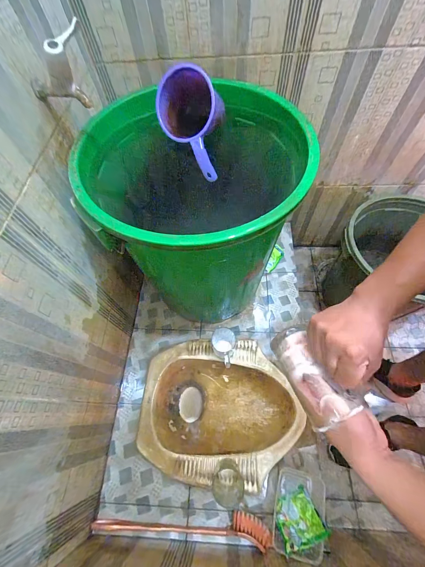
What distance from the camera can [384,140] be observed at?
0.771 meters

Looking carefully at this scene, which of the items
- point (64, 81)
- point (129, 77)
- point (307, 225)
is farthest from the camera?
point (307, 225)

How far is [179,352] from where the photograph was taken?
32.83 inches

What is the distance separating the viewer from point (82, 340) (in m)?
0.604

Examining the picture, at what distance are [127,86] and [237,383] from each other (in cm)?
93.7

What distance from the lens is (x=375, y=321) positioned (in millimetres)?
293

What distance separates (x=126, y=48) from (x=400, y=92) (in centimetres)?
70.3

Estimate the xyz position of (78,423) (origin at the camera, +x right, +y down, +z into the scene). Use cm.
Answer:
(-31.9, 33.2, 59.5)

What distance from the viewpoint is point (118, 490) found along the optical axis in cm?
70.6

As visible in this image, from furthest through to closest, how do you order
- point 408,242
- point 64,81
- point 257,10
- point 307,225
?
point 307,225, point 257,10, point 64,81, point 408,242

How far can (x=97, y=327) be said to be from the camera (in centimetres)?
68.4

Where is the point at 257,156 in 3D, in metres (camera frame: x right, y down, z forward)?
(0.110, -0.309, 0.609)

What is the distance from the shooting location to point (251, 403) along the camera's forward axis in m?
0.823

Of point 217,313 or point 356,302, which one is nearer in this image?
point 356,302

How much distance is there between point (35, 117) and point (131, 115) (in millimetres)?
204

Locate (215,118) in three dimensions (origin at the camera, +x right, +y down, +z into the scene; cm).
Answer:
(0.8, -37.6, 57.2)

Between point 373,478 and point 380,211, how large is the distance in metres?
0.936

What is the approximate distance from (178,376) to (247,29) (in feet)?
3.151

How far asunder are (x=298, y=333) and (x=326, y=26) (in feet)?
2.239

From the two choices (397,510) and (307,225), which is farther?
(307,225)

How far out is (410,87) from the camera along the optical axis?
0.647m

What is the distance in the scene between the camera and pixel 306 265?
120.0 centimetres

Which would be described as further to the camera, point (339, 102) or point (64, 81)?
point (339, 102)
